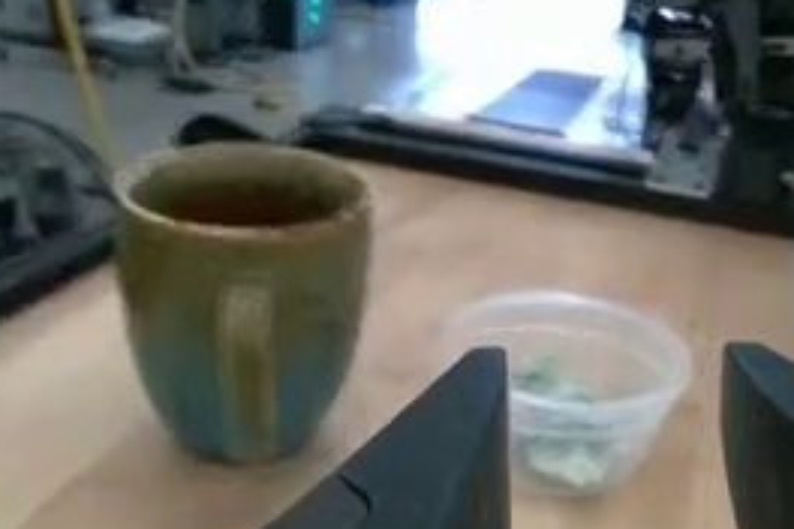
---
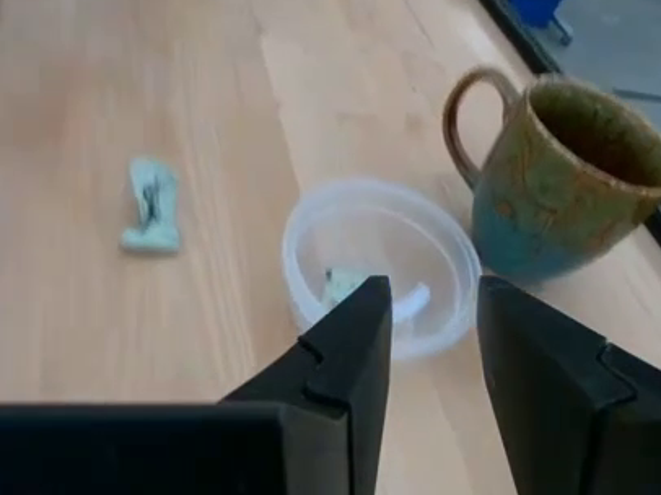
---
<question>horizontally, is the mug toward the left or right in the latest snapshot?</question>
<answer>right</answer>
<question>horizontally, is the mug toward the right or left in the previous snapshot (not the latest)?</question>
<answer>left</answer>
